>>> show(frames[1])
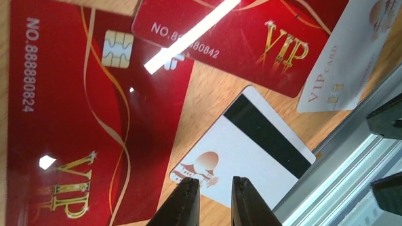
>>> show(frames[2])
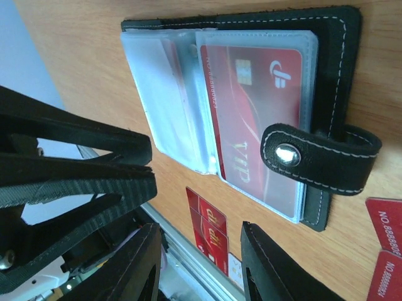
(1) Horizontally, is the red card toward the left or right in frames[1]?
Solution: Left
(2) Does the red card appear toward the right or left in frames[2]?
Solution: Right
